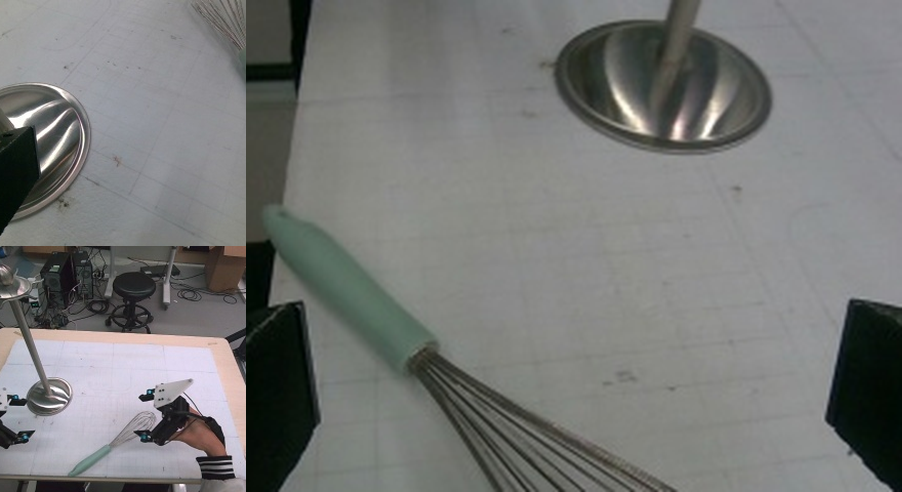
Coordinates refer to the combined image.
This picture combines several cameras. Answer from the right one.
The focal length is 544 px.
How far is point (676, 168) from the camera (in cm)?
32.5
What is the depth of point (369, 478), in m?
0.214
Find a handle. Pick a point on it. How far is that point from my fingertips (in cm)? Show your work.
Where the fingertips would meet: at (555, 330), depth ~ 11.2 cm
Handle: at (347, 286), depth ~ 24.4 cm
Ahead = object depth - fingertip depth = 24.4 - 11.2 = 13.2 cm
Right of the fingertips ~ -8.3 cm
Down from the fingertips ~ -1.2 cm
Straight-line distance = sqrt(ahead**2 + right**2 + down**2) = sqrt(13.2**2 + (-8.3)**2 + (-1.2)**2) = 15.6 cm
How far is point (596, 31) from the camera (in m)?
0.403
